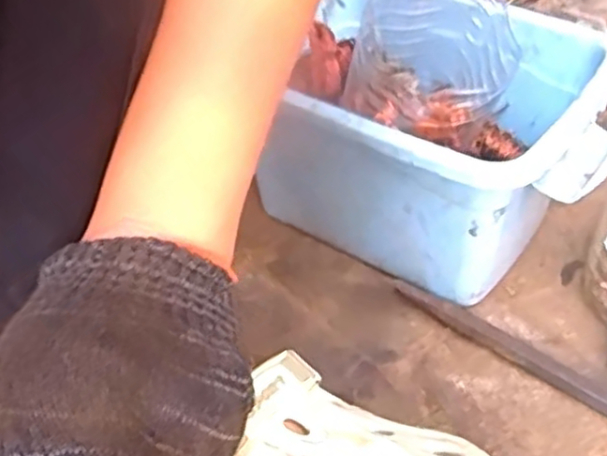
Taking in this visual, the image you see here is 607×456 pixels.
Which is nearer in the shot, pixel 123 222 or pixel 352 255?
pixel 123 222

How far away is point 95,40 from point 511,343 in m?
0.377

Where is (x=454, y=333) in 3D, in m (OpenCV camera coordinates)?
(0.117, 0.082, 0.532)

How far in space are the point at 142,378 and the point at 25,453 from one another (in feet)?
0.123

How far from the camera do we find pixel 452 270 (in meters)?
0.522

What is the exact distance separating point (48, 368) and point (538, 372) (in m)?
0.394

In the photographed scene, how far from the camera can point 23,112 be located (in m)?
0.246

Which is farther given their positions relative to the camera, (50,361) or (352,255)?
(352,255)

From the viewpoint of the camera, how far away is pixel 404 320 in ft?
1.810

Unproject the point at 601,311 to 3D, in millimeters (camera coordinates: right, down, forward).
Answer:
(230, 65, 533)

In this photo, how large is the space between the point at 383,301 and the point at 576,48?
9.64 inches

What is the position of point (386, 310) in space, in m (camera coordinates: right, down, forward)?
(0.068, 0.068, 0.563)

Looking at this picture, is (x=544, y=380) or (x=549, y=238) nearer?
(x=544, y=380)

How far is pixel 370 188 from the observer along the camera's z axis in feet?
1.709

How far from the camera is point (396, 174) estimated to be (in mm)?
487

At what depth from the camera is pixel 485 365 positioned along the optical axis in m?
0.514

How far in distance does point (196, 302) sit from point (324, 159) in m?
0.306

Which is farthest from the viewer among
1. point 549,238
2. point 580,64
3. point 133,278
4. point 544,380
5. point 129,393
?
point 549,238

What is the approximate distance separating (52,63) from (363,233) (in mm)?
353

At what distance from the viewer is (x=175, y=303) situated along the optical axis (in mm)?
233

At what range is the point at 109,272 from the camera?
235 millimetres

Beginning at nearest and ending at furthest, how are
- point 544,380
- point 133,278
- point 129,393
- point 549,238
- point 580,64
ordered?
point 129,393 < point 133,278 < point 544,380 < point 580,64 < point 549,238

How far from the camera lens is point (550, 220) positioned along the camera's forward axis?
2.049 feet
